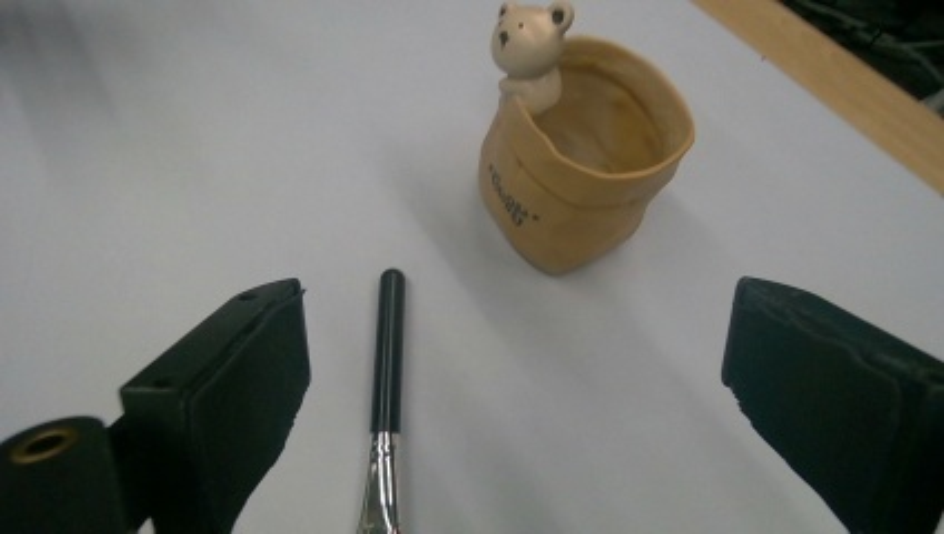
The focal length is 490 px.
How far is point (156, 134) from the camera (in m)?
0.26
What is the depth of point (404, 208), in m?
0.25
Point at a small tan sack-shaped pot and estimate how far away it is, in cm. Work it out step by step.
Location: (553, 201)
Edges: (502, 227), (665, 76)
Size in the image = sqrt((665 - 502)^2 + (227 - 76)^2) = 222 px
True size ≈ 9.4 cm
Depth = focal length * true size / size in the image = 490 * 9.4 / 222 = 20.7 cm
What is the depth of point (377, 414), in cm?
19.7
